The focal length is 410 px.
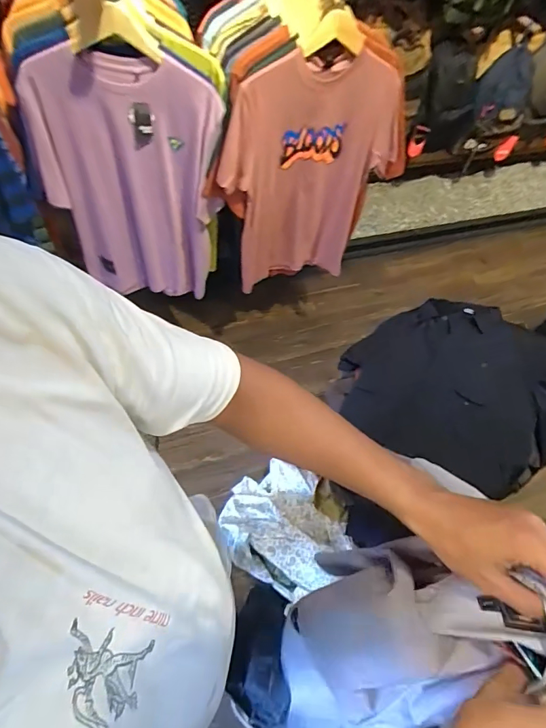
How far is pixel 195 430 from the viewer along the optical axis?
1.600 m

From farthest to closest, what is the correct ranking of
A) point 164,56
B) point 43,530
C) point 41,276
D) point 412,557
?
point 164,56 > point 412,557 > point 41,276 > point 43,530

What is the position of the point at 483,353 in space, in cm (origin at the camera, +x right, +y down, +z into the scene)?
(55.0, -2.8, 108.4)

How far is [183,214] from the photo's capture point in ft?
4.123

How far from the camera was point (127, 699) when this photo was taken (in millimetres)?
296

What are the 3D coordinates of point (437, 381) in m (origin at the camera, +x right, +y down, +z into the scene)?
(0.424, 0.045, 1.070)

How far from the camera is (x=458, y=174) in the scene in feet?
7.653

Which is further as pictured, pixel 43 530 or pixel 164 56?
pixel 164 56

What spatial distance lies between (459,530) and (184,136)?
3.510 feet

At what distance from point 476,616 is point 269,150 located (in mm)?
1124

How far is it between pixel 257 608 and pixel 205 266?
1.065 m

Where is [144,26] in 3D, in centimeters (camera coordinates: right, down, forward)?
(-28.1, -74.0, 90.9)

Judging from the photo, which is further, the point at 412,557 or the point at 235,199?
the point at 235,199

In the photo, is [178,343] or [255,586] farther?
[255,586]

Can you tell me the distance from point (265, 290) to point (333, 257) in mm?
701

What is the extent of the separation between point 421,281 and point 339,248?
2.716 ft

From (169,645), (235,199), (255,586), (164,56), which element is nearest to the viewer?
(169,645)

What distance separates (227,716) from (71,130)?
1.694 metres

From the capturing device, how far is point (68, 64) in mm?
955

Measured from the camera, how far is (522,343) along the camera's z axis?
108.2cm

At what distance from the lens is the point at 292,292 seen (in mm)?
2082

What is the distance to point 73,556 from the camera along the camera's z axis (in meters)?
0.259

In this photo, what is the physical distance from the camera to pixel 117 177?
1.186m
